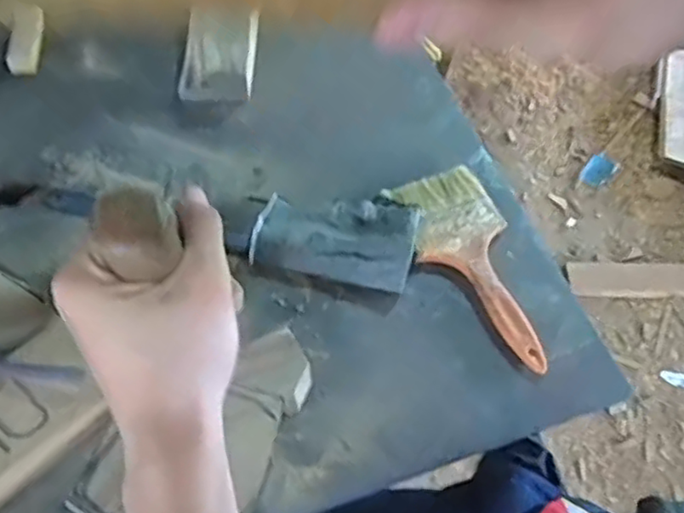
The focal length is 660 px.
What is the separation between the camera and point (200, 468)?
0.28 m

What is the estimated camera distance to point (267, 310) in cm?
51.2

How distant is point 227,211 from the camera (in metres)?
0.56

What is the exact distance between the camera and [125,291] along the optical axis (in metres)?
0.28

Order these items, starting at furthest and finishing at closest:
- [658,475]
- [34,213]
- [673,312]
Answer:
[673,312] → [658,475] → [34,213]

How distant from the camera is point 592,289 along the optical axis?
1.47 metres

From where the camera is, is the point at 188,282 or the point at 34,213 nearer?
the point at 188,282

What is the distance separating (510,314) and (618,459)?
882mm

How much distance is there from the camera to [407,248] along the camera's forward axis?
0.53 m

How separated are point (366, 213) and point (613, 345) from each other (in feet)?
3.40

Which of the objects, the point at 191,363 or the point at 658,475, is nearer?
the point at 191,363

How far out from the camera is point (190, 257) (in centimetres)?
29.1

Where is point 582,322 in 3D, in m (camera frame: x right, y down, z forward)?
(0.192, 0.052, 0.536)

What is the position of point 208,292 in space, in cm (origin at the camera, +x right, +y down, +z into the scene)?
(-5.9, 1.6, 29.1)

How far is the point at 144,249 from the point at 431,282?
0.32m

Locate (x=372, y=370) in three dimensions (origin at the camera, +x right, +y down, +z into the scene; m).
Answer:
(0.023, 0.086, 0.501)

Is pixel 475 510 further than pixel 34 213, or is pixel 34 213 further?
pixel 34 213

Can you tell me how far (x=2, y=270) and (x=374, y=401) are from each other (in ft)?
1.00

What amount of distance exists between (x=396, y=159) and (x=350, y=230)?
19.1 centimetres

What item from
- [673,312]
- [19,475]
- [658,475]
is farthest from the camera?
[673,312]

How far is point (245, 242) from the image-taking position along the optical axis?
1.771ft

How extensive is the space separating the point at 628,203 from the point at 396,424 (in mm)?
1311

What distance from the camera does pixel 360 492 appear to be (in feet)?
1.49
